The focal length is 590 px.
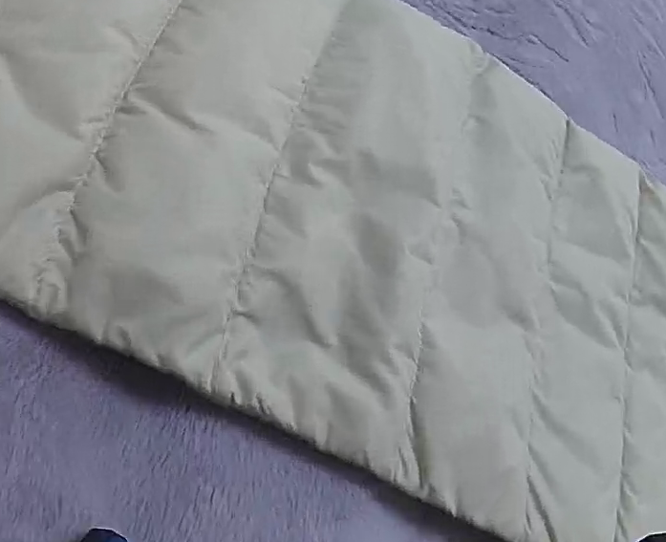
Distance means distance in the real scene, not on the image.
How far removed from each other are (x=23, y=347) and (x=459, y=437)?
0.10 metres

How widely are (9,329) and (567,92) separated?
222mm

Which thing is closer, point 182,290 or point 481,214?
point 182,290

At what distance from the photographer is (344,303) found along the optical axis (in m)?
0.13

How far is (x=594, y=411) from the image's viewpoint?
0.16 meters

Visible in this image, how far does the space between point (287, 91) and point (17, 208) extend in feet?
0.23

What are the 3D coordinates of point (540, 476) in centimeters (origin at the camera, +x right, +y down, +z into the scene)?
(5.7, 5.5, 14.7)

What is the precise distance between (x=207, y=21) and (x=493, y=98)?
0.09 meters

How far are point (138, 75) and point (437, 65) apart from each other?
0.09m

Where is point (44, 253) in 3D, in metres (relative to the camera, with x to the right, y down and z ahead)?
(-0.059, -0.005, 0.111)

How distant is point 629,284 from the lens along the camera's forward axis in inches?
7.31

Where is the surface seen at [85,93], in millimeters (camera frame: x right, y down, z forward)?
(-56, -42, 121)

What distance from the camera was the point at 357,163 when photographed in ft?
0.48

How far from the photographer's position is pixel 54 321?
0.11 metres

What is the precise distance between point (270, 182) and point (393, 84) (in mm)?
50

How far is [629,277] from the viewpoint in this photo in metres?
0.19

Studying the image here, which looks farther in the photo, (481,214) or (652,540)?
(481,214)

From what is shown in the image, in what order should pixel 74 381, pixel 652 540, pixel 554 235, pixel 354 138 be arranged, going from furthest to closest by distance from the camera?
pixel 554 235, pixel 354 138, pixel 74 381, pixel 652 540

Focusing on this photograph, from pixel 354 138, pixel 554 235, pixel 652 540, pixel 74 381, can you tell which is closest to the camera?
pixel 652 540

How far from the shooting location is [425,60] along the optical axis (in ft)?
0.55

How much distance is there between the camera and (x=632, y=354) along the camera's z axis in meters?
0.18

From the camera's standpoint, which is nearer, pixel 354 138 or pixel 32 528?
pixel 32 528

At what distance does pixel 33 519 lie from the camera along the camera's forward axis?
0.10m
